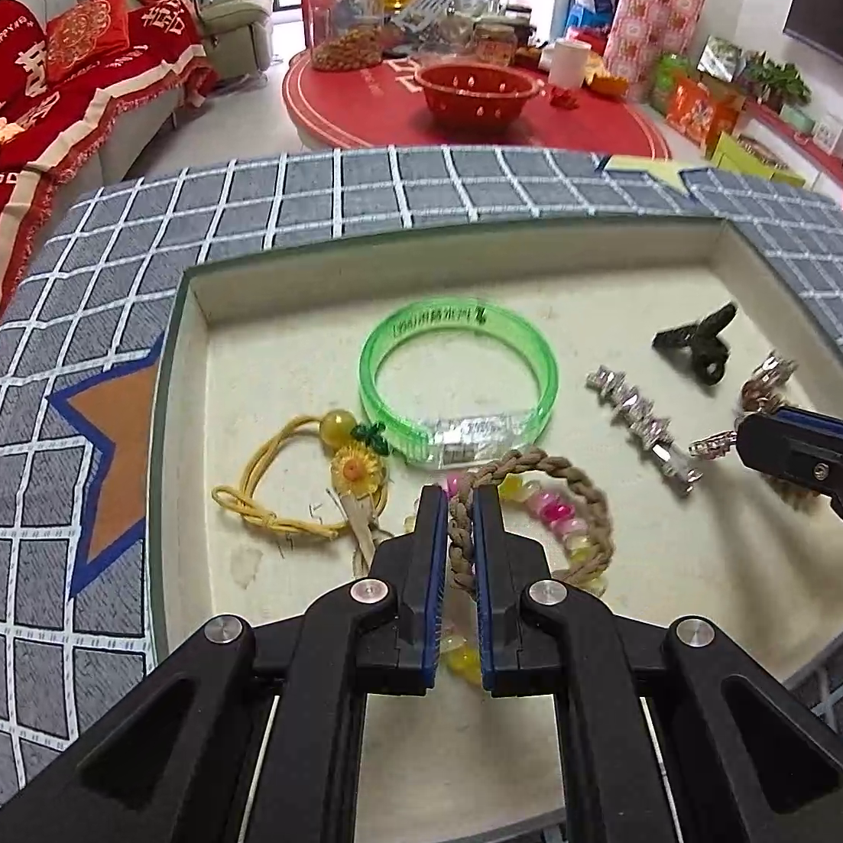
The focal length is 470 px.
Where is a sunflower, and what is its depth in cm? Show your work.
Pixel: (356, 471)
Edges: (357, 442), (357, 497)
Apparent span = 497 - 442 = 55 px
Real span ≈ 1.8 cm
Depth = focal length × real span / apparent span = 470 × 1.8 / 55 = 15.4 cm
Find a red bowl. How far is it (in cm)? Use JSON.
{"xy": [466, 95], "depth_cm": 53.5}
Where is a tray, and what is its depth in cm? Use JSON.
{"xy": [263, 343], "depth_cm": 19.0}
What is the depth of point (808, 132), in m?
1.464
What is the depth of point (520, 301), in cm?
21.8
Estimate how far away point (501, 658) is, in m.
0.068
